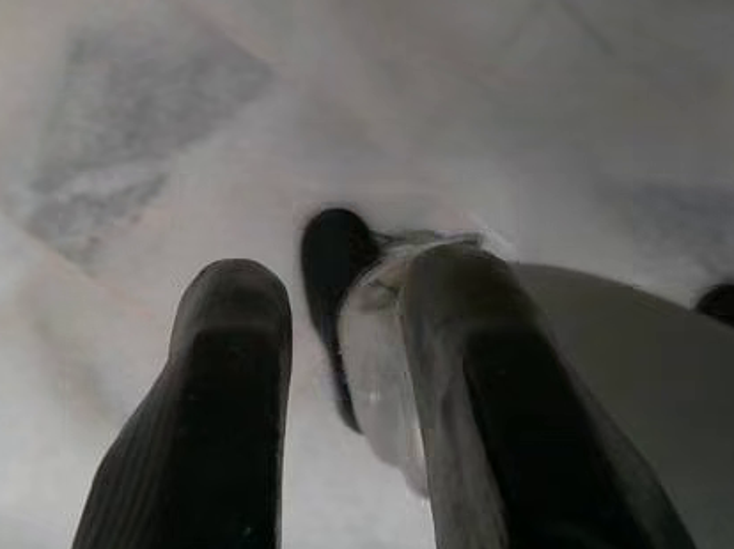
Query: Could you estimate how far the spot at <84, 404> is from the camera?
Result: 65.6 centimeters
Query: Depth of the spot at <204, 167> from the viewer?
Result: 64.3 centimeters
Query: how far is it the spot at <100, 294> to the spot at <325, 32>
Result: 31.6 centimeters
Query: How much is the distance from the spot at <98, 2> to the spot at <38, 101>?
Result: 10.7 centimeters
